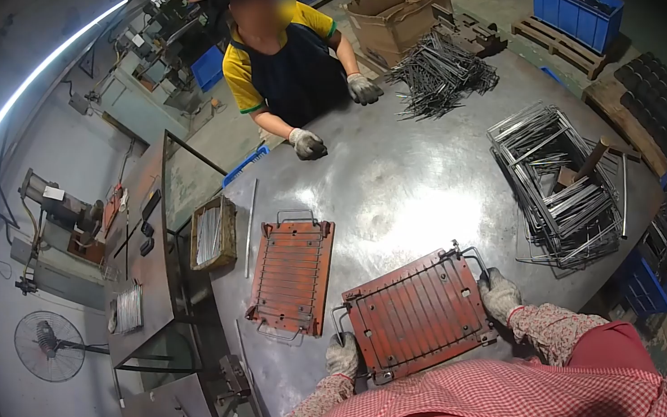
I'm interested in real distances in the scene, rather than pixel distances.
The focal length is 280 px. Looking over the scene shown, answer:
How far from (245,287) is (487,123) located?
0.876 m

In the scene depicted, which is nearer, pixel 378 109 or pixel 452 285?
pixel 452 285

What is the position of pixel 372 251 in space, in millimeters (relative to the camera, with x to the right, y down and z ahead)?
(97, 108, 687)

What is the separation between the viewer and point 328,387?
462 millimetres

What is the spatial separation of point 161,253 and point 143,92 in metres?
2.332

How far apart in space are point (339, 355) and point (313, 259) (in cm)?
27.7

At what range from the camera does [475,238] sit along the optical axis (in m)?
0.587

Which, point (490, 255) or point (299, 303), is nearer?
point (490, 255)

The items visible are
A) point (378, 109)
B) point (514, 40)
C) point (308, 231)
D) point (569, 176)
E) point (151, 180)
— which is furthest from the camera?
point (514, 40)

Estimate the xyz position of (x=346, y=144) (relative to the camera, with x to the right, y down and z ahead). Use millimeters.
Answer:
(39, -204, 863)

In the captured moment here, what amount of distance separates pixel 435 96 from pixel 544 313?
64.3 centimetres

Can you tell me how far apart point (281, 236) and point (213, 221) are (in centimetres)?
30.2

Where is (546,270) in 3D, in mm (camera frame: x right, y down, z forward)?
(478, 147, 480)

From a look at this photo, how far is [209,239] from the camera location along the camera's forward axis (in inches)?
35.71

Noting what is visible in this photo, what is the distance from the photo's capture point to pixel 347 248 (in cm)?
72.1

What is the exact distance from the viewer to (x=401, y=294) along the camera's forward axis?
600mm

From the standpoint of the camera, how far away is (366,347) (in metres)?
0.591

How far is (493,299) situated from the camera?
18.02 inches

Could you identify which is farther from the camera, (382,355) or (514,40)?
(514,40)

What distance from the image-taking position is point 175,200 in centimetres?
252.7

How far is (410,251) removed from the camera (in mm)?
648

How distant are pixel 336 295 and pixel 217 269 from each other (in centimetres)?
45.8

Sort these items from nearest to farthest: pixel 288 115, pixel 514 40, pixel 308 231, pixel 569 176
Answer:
pixel 569 176 < pixel 308 231 < pixel 288 115 < pixel 514 40
